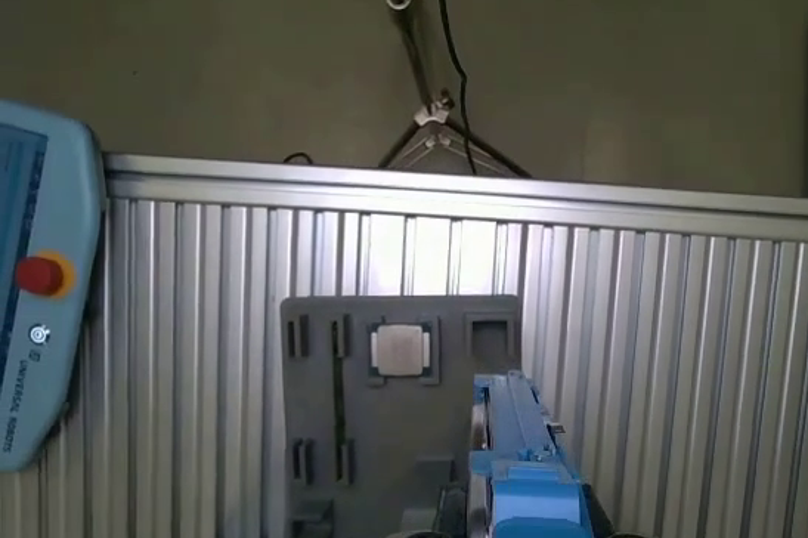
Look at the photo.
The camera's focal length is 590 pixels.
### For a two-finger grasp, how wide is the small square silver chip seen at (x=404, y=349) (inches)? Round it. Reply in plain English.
The width across the small square silver chip seen at (x=404, y=349) works out to 2 in.

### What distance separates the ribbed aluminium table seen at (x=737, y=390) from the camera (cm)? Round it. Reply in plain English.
The distance between the lens and the ribbed aluminium table seen at (x=737, y=390) is 52 cm.

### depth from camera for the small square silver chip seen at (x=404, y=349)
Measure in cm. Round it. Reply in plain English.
From the viewpoint of this photo, the small square silver chip seen at (x=404, y=349) is 49 cm away.

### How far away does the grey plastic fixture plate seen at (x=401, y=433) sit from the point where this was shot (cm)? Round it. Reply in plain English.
The camera is separated from the grey plastic fixture plate seen at (x=401, y=433) by 51 cm.

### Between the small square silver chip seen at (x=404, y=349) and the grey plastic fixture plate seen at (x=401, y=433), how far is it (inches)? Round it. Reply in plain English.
Between the grey plastic fixture plate seen at (x=401, y=433) and the small square silver chip seen at (x=404, y=349), the distance is 3 in.

